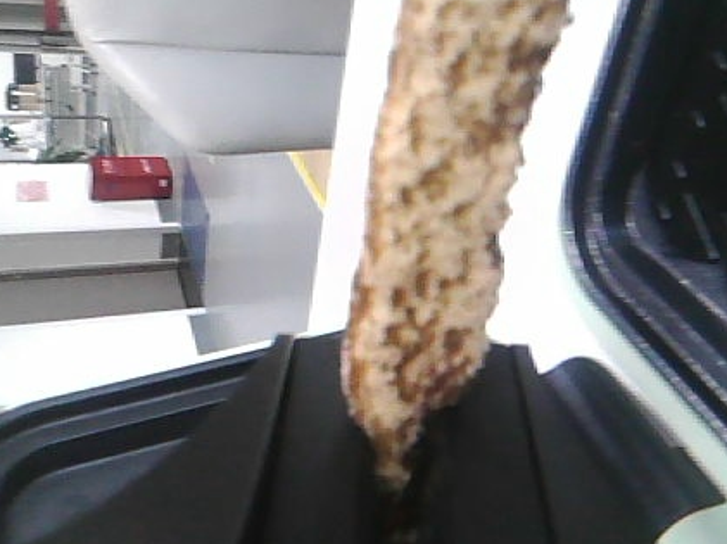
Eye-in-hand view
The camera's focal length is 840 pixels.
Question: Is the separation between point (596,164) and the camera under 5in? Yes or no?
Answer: no

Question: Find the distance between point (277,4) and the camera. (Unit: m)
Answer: Looks like 1.083m.

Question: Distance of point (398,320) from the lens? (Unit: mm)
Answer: Around 91mm.

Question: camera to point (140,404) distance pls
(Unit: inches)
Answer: Its depth is about 8.4in.

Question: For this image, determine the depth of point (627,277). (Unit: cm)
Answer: The depth is 21.5cm.

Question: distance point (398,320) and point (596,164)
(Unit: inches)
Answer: Best guess: 5.9in.

